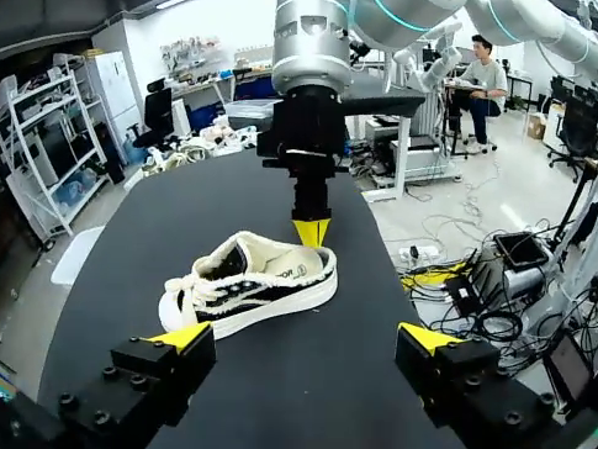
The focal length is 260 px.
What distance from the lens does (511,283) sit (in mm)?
750

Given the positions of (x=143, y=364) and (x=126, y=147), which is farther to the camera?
(x=126, y=147)

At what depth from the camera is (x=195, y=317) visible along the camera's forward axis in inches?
11.53

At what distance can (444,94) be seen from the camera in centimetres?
162.1

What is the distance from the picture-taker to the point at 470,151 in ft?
7.273

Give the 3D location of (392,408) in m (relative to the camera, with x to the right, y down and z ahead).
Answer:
(0.102, 0.202, 0.220)

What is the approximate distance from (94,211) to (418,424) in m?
3.480

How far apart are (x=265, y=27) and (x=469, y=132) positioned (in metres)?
3.814

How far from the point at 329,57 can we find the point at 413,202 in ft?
5.431

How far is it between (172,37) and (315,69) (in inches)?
206.29

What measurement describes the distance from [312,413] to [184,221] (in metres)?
0.473

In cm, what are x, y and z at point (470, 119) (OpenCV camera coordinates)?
(224.6, -143.1, 270.4)

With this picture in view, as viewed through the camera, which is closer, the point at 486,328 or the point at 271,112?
the point at 486,328

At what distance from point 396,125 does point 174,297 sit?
2185mm

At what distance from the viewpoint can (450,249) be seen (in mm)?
1339

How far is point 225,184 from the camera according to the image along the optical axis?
64.9 centimetres

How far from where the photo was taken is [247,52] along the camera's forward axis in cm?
395.2

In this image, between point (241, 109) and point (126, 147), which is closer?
point (241, 109)

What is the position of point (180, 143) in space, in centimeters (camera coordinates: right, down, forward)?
(-79.0, -54.4, 155.7)

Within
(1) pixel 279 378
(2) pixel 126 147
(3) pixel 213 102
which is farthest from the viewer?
(3) pixel 213 102

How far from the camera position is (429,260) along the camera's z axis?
4.195ft

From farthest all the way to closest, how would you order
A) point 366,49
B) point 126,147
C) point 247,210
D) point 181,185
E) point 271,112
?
1. point 126,147
2. point 271,112
3. point 366,49
4. point 181,185
5. point 247,210

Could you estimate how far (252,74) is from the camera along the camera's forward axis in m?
3.802
